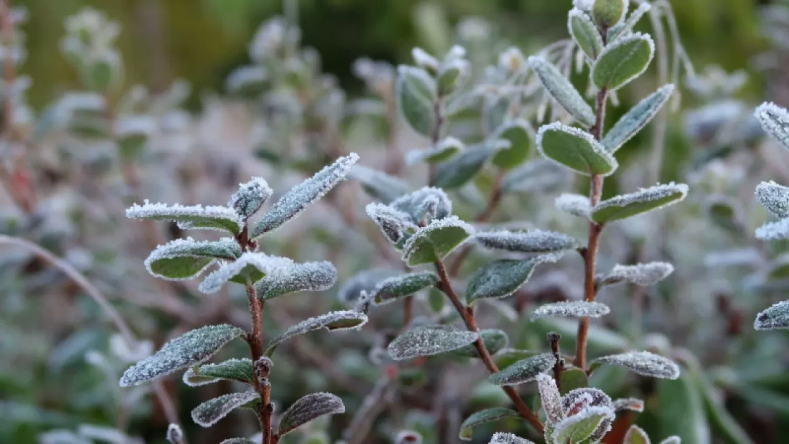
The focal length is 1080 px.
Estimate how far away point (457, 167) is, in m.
0.302
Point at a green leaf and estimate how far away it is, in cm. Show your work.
Location: (638, 202)
Edge pixels: (591, 216), (687, 189)
Size in the image = √((687 - 591)² + (216 - 189)²) = 100 px
True size ≈ 2.1 cm
Distance = focal length · true size / size in the image = 1080 · 2.1 / 100 = 22.7 cm
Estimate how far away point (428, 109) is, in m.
0.311
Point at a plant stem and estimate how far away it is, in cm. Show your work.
Location: (481, 346)
Edge pixels: (436, 262), (540, 433)
Size in the image = √((540 - 436)² + (433 - 262)²) = 200 px
True size ≈ 4.5 cm
Distance = focal length · true size / size in the image = 1080 · 4.5 / 200 = 24.3 cm
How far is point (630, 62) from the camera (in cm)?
23.2
